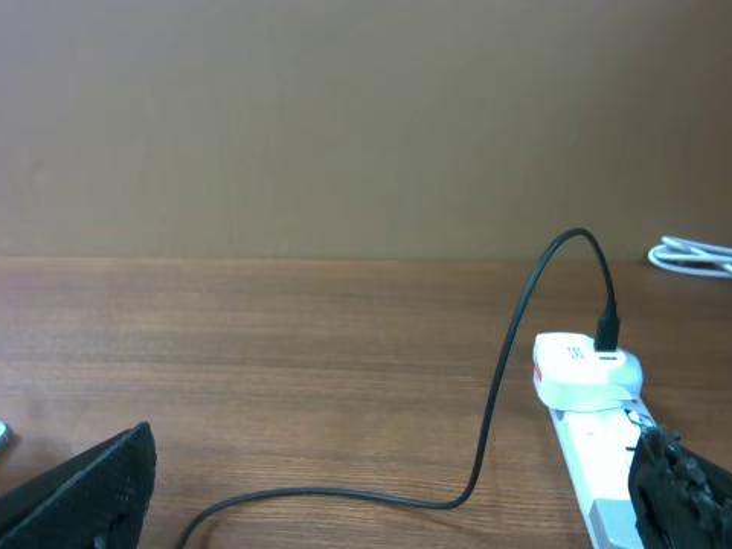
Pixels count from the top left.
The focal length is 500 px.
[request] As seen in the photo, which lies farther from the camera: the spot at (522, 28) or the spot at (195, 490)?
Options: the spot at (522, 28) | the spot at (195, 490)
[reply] the spot at (522, 28)
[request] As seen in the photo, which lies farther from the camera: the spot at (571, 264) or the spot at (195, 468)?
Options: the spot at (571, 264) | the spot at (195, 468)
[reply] the spot at (571, 264)
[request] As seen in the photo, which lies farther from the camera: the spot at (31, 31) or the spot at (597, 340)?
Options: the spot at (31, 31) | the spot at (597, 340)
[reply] the spot at (31, 31)
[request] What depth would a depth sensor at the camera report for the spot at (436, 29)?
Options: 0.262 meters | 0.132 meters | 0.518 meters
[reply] 0.518 meters
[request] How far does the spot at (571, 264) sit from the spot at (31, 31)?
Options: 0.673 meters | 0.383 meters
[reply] 0.673 meters
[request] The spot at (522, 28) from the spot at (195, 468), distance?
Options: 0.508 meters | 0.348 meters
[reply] 0.508 meters
